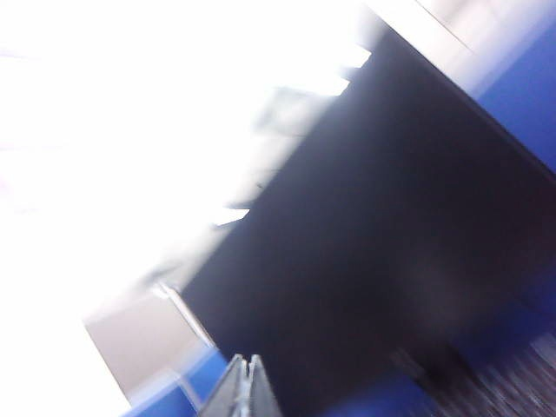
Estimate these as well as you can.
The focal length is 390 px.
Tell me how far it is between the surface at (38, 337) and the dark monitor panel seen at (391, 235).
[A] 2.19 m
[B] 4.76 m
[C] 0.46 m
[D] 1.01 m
A

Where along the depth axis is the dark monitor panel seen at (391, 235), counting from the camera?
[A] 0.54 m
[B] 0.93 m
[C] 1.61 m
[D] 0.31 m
A

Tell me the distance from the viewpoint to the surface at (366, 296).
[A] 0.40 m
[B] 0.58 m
B

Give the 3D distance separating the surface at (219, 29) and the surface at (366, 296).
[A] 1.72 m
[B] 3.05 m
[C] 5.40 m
A

